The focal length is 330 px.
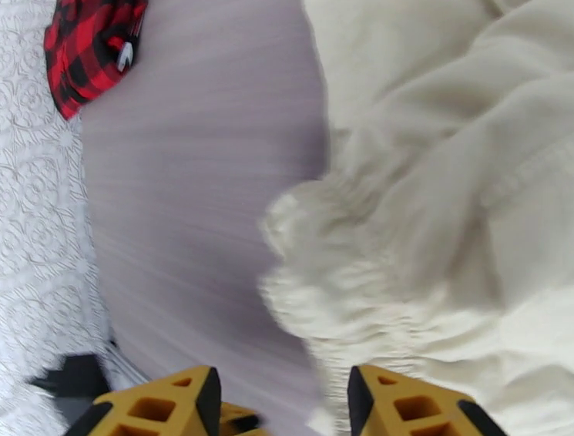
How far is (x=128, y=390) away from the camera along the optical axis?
0.068 metres

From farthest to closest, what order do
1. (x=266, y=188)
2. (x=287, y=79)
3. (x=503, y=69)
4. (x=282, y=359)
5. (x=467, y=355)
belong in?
1. (x=282, y=359)
2. (x=266, y=188)
3. (x=287, y=79)
4. (x=467, y=355)
5. (x=503, y=69)

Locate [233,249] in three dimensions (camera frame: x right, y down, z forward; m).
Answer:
(-0.041, 0.024, 0.249)

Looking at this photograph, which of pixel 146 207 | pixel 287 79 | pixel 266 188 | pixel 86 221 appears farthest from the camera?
pixel 86 221

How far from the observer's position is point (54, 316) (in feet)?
1.449

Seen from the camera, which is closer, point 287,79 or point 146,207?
point 287,79

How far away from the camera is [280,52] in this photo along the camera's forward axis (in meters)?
0.189

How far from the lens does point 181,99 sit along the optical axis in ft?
0.819

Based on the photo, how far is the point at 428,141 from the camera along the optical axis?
153 mm

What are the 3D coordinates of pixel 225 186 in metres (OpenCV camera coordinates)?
(-0.046, -0.023, 0.240)

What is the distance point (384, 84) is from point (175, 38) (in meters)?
0.193

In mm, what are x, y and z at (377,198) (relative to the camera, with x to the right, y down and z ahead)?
(50, -11, 175)

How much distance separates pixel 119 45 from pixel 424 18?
0.896 ft

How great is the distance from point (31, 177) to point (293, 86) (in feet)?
1.521

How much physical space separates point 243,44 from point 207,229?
14.8cm

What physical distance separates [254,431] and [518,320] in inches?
6.67

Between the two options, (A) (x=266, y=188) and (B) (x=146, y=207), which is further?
(B) (x=146, y=207)

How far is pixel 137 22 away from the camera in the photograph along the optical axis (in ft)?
0.849

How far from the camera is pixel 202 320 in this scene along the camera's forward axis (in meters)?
0.299

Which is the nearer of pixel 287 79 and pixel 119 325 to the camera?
pixel 287 79

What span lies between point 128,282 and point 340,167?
0.331 m

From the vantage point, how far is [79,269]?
1.590 feet

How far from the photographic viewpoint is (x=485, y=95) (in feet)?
0.424
